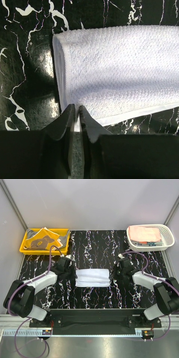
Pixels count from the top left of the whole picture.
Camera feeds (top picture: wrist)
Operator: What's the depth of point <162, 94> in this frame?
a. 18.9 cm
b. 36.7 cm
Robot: a
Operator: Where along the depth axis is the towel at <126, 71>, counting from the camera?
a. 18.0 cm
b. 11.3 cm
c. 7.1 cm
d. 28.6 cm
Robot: a
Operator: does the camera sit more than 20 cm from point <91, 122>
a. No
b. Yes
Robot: a
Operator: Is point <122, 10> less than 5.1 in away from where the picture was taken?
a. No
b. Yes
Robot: a
